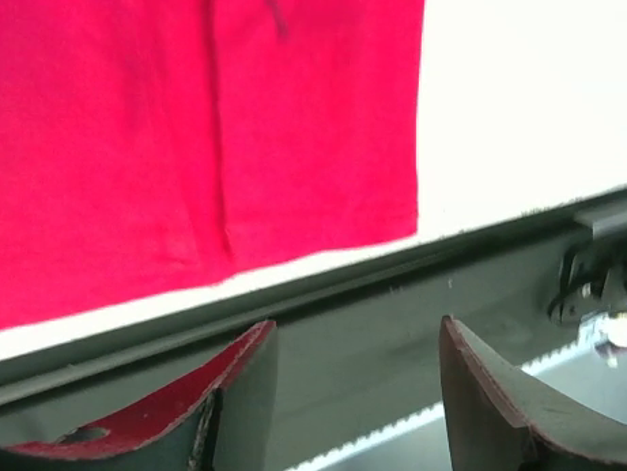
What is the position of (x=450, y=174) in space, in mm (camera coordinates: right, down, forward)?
(81, -35, 310)

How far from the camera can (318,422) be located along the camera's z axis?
343mm

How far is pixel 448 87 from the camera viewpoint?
285 mm

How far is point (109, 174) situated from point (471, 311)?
247 millimetres

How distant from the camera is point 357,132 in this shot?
269 millimetres

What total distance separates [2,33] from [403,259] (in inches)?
8.70

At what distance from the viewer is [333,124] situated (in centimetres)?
26.3

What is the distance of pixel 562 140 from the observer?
337 mm

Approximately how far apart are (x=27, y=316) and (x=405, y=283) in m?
0.202

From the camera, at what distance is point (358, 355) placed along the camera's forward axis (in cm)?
33.4

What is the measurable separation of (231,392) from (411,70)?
212mm

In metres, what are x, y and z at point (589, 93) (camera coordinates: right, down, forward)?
(0.176, -0.091, 0.330)

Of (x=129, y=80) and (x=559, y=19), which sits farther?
(x=559, y=19)

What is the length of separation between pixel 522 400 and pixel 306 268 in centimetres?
21.4

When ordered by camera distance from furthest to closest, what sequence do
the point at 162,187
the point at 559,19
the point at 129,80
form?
the point at 559,19
the point at 162,187
the point at 129,80

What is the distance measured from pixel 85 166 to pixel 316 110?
0.340ft

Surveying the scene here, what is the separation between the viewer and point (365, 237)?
29.1cm

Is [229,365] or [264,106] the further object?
[264,106]

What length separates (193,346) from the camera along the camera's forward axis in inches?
11.25

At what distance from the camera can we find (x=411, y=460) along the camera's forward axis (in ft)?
1.327

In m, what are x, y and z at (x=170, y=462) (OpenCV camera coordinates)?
(-0.018, 0.029, 0.069)

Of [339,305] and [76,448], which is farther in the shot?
[339,305]

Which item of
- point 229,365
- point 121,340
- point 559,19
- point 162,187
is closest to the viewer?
point 229,365
